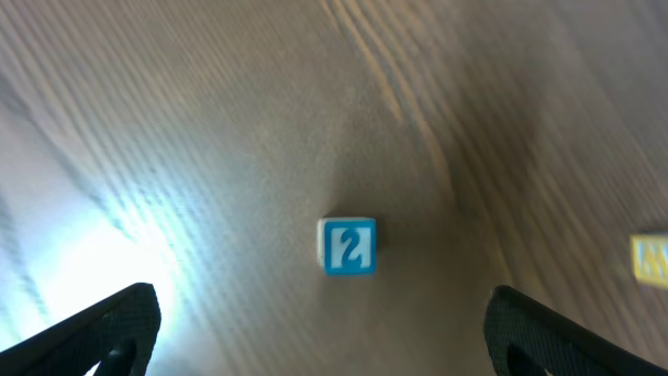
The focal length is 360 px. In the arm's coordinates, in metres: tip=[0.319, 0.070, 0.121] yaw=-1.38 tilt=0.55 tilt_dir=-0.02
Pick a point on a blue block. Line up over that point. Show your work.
Blue block: at (346, 234)
Spot straight below the gripper: (290, 247)
Error right in the picture ≈ 0.030 m
Error up in the picture ≈ 0.011 m
Picture right, in the arm's axes = (cos(yaw), sin(yaw)) = (cos(-1.38), sin(-1.38)) = (0.190, -0.982)
Picture up, in the arm's axes = (-sin(yaw), cos(yaw)) = (0.982, 0.190)
Move = error right * picture right + error up * picture up = 0.030 * (0.190, -0.982) + 0.011 * (0.982, 0.190) = (0.017, -0.027) m
New position = tip + move = (0.319, 0.070) + (0.017, -0.027) = (0.336, 0.043) m
Distance to move = sqrt(0.017^2 + (-0.027)^2) = 0.032 m
Already lined up (within 0.02 m)? 0.032 >= 0.02, so no
